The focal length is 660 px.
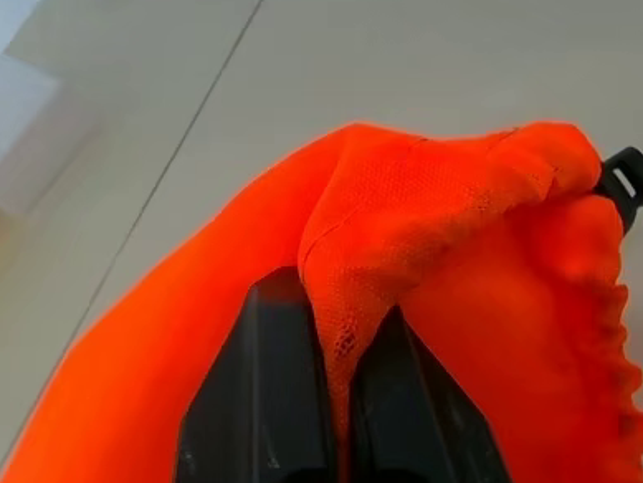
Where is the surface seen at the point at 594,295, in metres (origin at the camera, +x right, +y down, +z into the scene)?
(0.040, 0.008, 0.102)

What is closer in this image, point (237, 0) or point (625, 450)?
point (625, 450)

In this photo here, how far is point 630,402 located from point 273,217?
0.063m

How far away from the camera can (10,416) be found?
0.832ft

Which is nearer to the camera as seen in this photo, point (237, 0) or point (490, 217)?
point (490, 217)

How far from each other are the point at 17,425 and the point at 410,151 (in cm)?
22.2

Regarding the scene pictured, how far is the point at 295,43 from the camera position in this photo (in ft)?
0.959

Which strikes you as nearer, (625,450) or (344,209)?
(344,209)

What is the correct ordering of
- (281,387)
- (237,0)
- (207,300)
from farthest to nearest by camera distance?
(237,0) > (207,300) > (281,387)

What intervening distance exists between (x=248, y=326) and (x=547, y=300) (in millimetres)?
52

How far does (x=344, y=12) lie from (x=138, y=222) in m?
0.127

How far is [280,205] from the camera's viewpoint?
0.111 meters

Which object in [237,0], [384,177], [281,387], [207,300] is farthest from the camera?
[237,0]

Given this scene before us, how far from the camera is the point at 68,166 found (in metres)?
0.368

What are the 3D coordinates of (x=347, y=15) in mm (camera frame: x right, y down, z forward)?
(11, -95, 279)

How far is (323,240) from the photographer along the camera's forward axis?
7.8 centimetres

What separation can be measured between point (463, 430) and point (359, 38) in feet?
0.722

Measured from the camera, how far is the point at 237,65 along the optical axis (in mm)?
314

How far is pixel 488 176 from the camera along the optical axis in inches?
3.31

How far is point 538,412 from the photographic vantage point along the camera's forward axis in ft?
0.335

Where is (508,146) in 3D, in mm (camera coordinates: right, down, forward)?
(25, -13, 91)

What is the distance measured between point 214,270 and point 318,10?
0.707 ft

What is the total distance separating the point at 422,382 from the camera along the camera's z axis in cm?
6.8
